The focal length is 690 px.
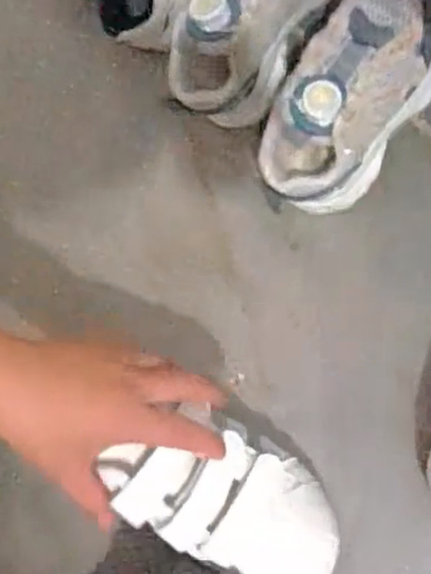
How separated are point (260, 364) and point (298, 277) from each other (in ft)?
0.28

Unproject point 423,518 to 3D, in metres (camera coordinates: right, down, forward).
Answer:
(0.154, 0.172, 0.499)

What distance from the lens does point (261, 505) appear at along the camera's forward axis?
453mm

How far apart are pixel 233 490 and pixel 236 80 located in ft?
1.03

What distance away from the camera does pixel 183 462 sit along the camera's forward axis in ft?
1.47

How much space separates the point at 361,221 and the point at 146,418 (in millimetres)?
282

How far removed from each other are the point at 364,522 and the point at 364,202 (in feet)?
0.87

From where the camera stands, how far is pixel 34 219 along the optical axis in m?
0.61

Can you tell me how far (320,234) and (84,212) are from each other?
0.21 metres

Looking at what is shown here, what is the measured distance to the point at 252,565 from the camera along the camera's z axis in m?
0.45

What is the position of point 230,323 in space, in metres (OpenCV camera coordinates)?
(0.013, 0.031, 0.575)

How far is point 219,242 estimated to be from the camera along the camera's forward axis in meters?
0.60

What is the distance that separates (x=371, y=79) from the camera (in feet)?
1.61

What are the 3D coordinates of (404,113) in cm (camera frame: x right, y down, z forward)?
(14.3, -13.0, 53.0)

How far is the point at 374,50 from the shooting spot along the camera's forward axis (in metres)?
0.49

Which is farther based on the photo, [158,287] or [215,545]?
[158,287]

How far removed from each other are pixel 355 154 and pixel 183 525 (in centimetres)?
28.9

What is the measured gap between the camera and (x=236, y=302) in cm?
58.2

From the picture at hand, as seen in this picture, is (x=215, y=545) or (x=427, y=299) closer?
(x=215, y=545)

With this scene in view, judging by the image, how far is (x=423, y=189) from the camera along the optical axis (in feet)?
1.97
